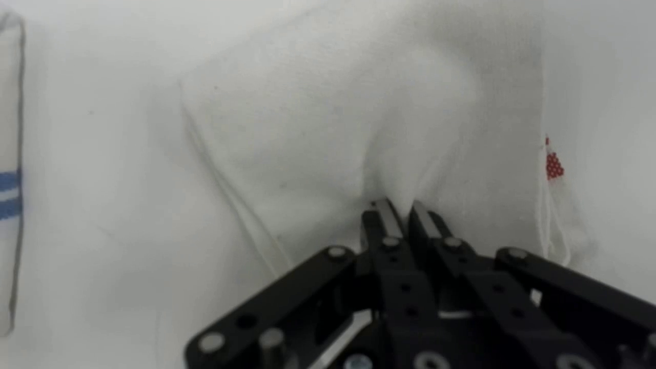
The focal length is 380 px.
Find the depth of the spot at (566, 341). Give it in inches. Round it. 3 in
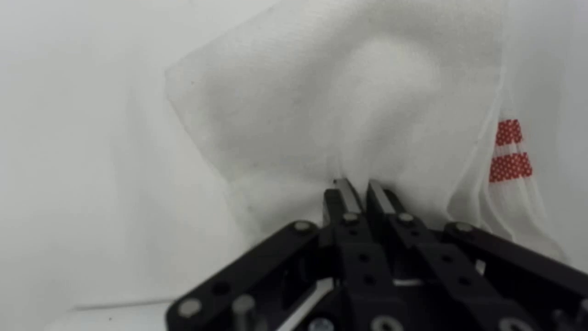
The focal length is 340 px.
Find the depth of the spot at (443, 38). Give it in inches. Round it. 6 in
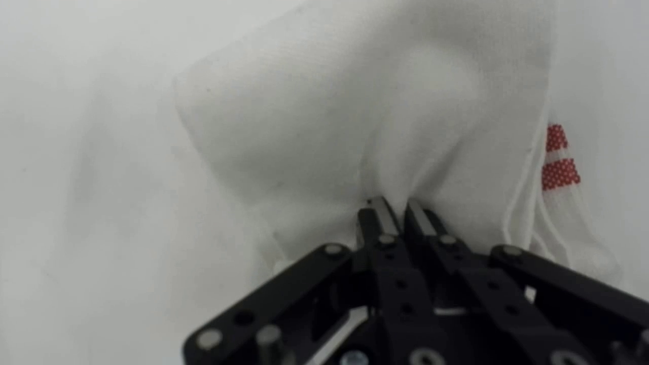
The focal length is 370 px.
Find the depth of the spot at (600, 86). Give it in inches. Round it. 6 in
